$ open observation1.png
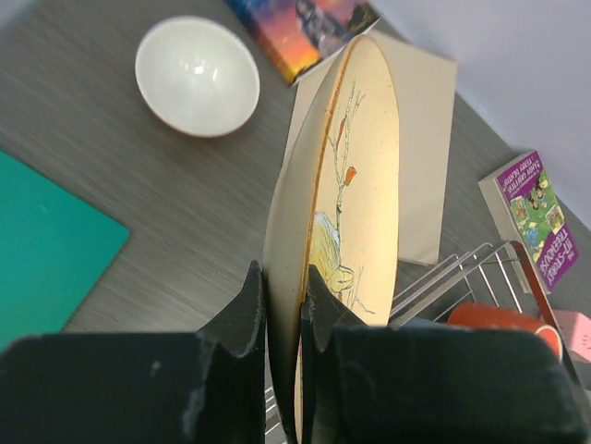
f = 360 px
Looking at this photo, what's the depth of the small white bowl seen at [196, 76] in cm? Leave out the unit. 35.8
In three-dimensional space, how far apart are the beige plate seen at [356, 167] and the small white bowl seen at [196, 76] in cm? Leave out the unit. 23.1
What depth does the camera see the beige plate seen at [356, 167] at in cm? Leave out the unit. 20.9
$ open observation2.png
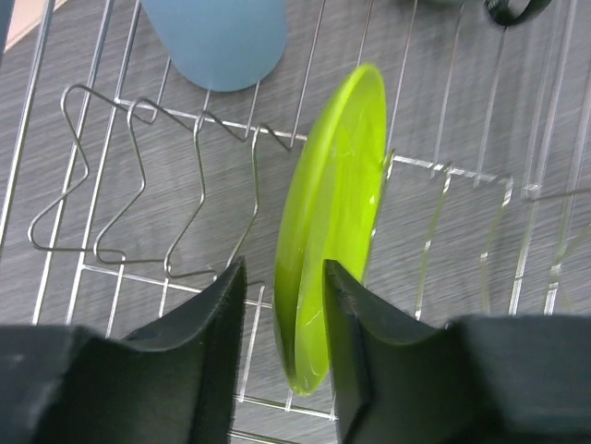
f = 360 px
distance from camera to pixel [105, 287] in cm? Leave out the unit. 25.1
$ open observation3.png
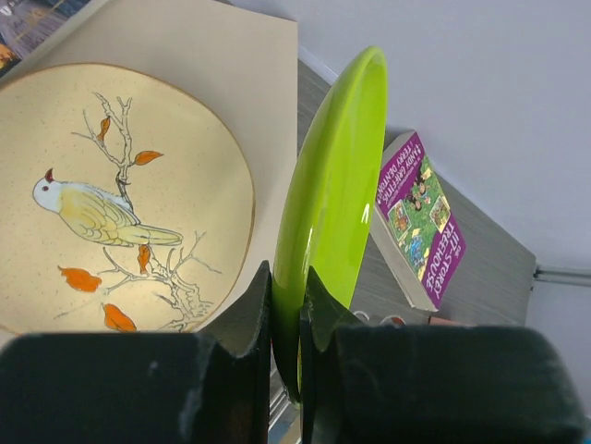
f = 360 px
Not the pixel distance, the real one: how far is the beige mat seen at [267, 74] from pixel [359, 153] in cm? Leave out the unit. 19.5
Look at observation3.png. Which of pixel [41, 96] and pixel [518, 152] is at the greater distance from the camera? pixel [518, 152]
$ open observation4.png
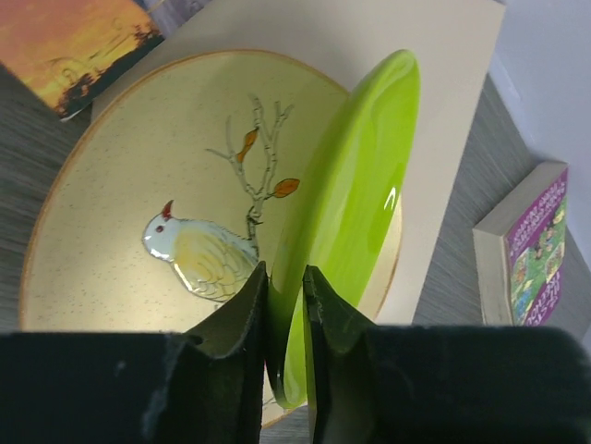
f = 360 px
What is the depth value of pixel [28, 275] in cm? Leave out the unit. 12.7
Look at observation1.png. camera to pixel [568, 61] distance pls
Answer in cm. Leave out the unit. 45.4
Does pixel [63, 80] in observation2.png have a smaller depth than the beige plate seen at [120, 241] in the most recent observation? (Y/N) N
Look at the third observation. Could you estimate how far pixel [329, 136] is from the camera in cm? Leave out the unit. 10.4
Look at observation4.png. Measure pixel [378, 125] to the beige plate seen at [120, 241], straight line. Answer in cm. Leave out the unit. 13.1
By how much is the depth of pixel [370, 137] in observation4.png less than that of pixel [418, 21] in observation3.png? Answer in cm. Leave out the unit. 12.4
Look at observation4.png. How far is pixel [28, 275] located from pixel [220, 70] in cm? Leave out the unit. 10.4
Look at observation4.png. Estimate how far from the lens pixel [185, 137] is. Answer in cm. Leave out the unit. 15.2
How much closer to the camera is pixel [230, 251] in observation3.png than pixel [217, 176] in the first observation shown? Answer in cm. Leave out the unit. 8.2
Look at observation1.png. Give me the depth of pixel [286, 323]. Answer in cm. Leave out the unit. 10.3
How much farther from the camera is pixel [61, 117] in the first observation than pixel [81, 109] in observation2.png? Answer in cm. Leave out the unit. 8.8
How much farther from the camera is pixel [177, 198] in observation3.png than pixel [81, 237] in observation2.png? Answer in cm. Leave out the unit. 4.0
